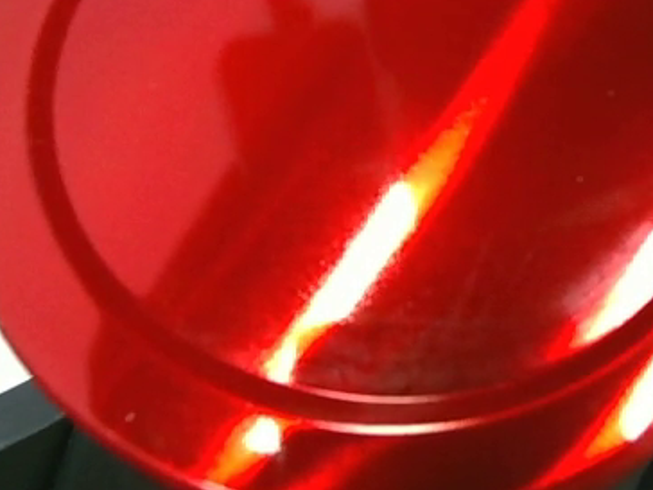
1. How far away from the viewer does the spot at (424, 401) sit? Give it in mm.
43 mm
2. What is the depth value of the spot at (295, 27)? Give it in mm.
53 mm
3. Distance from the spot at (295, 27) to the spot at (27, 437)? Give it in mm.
50 mm
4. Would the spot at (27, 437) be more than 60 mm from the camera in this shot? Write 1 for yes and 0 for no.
1
